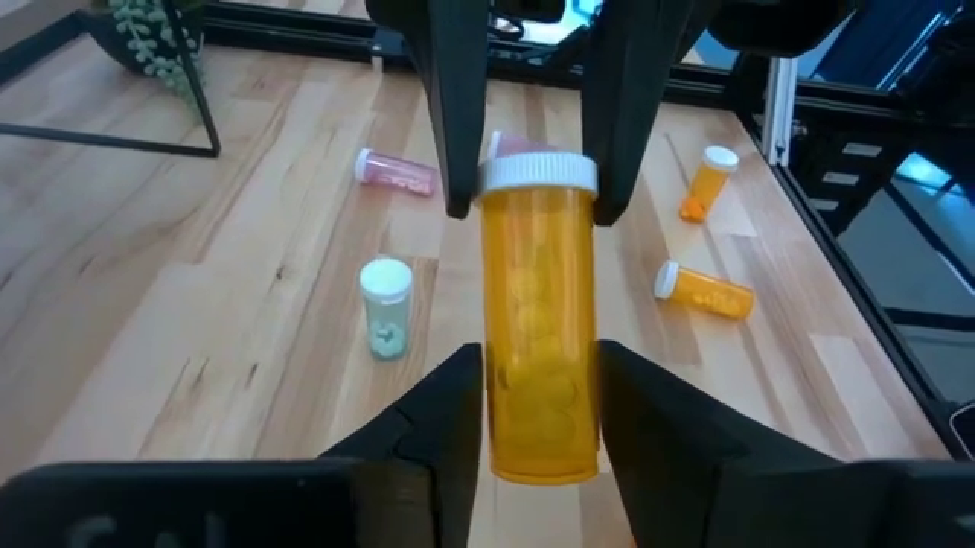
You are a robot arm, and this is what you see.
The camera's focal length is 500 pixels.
Suppose wrapping paper unrolled sideways across the frame reached the orange medicine bottle at column 537, row 198 first and the pink bottle at column 381, row 169 second. Which edge, left or right, did it start at?
Right.
If the image were rotated 90 degrees counterclockwise, would the pink bottle at column 381, row 169 be above or below the orange medicine bottle at column 537, row 198?
Below.
Which side of the white cap at column 384, row 274 is its near side to the gripper, right or left, as the camera sees it?
Right.
Stretching a string straight from the camera to each, which of the pink bottle at column 381, row 169 or the orange medicine bottle at column 537, row 198 needs more string?
The pink bottle.
Towing the orange medicine bottle at column 537, row 198 and the pink bottle at column 381, row 169 away from the lens together, is the pink bottle at column 381, row 169 the trailing one?
No.
If you crop this photo from the bottom edge upward, is the pink bottle at column 381, row 169 the last of the two to be cut away, compared with the white cap at column 384, row 274?
Yes.
